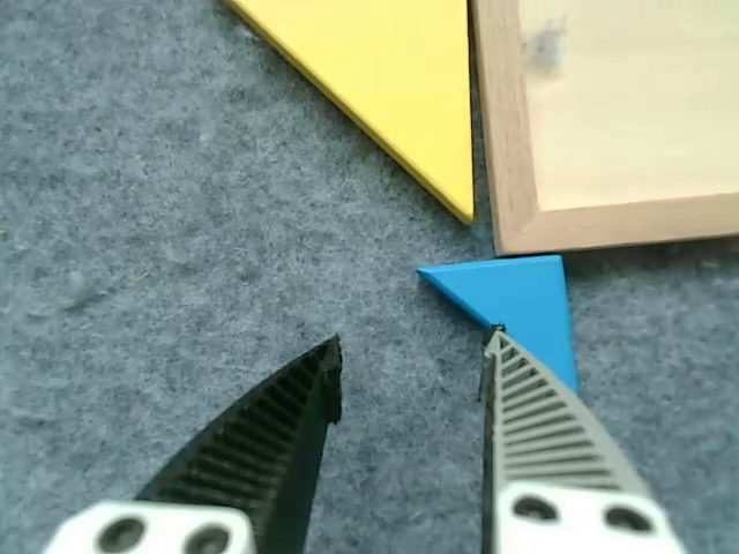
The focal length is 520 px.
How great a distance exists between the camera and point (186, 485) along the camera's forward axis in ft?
0.262

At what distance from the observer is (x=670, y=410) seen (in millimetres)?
125

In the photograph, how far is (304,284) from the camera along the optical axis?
134mm

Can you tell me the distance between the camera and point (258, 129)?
137mm

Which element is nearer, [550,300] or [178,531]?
[178,531]

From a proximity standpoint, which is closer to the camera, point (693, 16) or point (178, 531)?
point (178, 531)

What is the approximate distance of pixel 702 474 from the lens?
0.123 meters

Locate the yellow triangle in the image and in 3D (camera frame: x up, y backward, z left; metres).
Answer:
(388, 69), at (0.050, -0.126, -0.005)

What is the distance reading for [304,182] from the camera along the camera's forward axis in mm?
135

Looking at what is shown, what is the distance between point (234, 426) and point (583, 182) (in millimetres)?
97

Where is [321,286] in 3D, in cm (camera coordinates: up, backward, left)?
(-0.2, -13.3, 1.2)

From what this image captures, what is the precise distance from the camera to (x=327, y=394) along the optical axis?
110mm

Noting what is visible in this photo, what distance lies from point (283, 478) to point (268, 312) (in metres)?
0.058

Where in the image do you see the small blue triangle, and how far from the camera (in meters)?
(519, 298), 0.120 meters

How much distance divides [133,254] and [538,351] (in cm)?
10.5

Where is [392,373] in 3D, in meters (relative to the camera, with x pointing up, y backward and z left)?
(-0.023, -0.131, -0.006)

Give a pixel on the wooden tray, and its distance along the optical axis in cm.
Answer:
(502,127), 12.4 cm

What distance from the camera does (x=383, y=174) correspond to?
0.439ft

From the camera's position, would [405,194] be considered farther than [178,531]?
Yes
